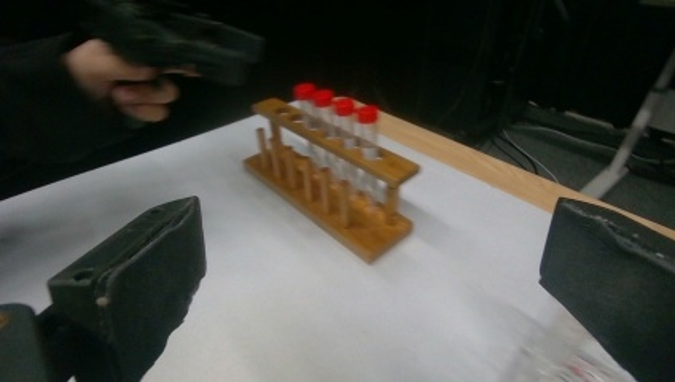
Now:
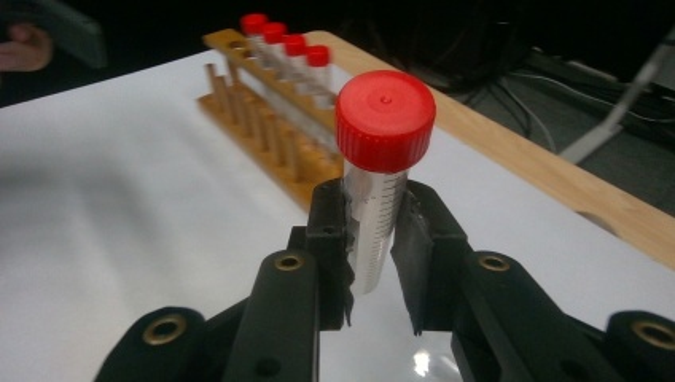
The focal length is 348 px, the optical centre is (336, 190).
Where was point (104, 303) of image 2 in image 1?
[179, 348]
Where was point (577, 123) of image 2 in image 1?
[583, 168]
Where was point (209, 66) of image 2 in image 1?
[259, 130]
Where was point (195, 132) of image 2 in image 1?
[243, 190]
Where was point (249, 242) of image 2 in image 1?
[308, 285]
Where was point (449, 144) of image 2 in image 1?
[479, 187]
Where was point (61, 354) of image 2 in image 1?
out of view
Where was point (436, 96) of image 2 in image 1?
[456, 146]
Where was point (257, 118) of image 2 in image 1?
[307, 172]
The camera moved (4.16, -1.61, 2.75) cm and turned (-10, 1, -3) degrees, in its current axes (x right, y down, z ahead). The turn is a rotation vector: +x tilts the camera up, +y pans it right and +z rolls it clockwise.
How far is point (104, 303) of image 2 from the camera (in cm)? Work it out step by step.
Match in image 1: (179, 348)
Lens distortion: small
With the camera's turn undone = (179, 348) rotated by (10, -1, 3) degrees = (175, 272)
Disparity in x = 175 − 104 = 71 px
Pixels from centre = 175 − 336 = -161 px
Depth = (focal length × move right − pixels from centre × move ahead) / disparity = (348 × 4.16 − (-161) × 2.75) / 71 = (1447.68 − (-442.75)) / 71 = 1890.43 / 71 = 26.6 cm
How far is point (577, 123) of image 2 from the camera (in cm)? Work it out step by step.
Match in image 1: (583, 168)
Lens distortion: small
With the camera's turn undone = (583, 168) rotated by (10, -1, 3) degrees = (582, 120)
Disparity in x = 582 − 577 = 5 px, too small to triangulate
Depth ≈ 149.6 cm
